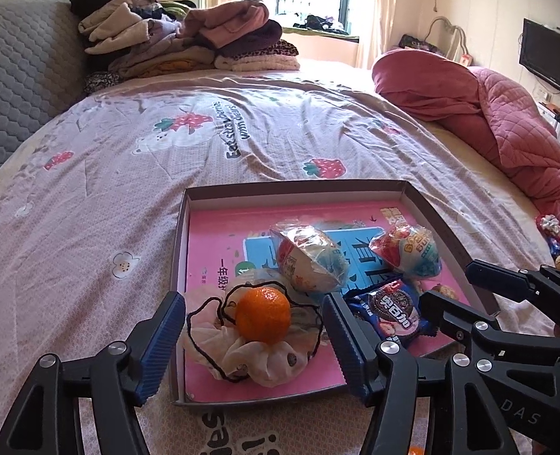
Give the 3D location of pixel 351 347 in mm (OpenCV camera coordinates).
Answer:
(26, 42, 82)

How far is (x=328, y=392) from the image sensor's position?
14.4cm

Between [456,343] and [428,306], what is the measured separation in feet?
0.347

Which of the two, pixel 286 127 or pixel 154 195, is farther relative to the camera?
pixel 286 127

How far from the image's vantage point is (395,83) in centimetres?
69.8

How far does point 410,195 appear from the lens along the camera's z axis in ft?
1.094

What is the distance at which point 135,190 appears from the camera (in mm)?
305

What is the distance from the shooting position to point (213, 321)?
0.157 m

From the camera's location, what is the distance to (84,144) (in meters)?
0.382

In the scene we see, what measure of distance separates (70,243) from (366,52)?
303.0 centimetres

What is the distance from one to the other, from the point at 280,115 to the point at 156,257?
413 millimetres

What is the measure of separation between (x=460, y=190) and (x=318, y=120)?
327 millimetres

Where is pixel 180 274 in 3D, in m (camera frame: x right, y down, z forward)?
(-0.086, 0.041, 0.213)

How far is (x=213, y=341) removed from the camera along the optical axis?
139mm

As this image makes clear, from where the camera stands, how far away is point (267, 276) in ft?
0.652

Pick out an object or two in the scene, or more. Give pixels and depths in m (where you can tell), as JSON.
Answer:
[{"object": "strawberry-print lilac bedsheet", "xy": [92, 209], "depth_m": 0.267}, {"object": "crumpled pink quilt", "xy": [491, 122]}, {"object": "orange", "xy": [262, 313], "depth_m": 0.161}, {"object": "shallow box", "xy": [182, 276], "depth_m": 0.218}]

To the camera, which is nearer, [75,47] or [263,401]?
[263,401]

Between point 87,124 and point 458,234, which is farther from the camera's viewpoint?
point 87,124
